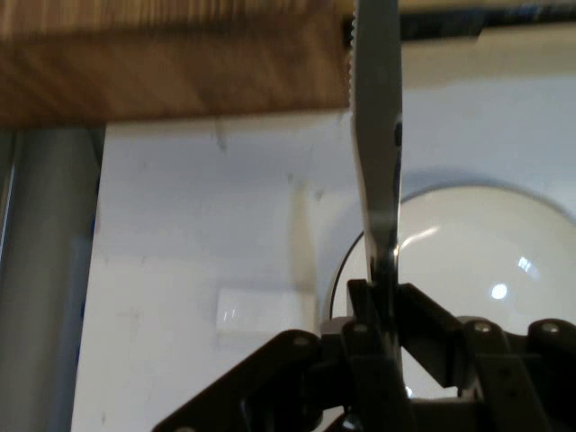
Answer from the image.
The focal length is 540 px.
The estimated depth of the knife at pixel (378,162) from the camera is 17 cm.
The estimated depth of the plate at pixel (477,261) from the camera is 37 cm.
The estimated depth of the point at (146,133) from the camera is 45 cm.
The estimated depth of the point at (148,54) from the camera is 33 cm.
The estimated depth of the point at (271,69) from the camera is 35 cm.
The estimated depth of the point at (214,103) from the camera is 41 cm.
